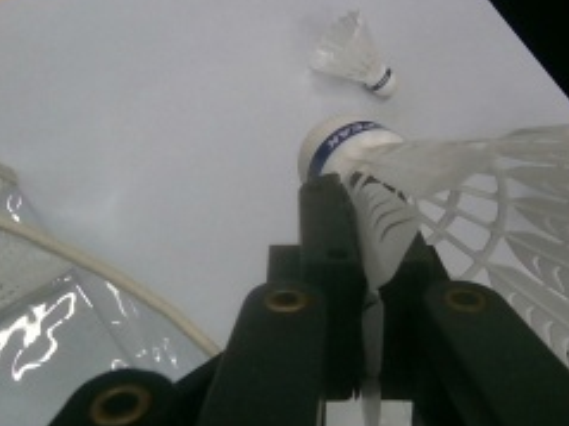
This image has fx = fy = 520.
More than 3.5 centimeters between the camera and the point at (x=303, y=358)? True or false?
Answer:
true
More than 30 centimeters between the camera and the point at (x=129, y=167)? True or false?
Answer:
true
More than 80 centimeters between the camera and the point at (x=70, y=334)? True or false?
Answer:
false
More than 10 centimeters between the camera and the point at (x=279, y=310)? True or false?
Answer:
false
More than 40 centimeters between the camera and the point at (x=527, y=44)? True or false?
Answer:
true
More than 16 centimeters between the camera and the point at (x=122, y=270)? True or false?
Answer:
true
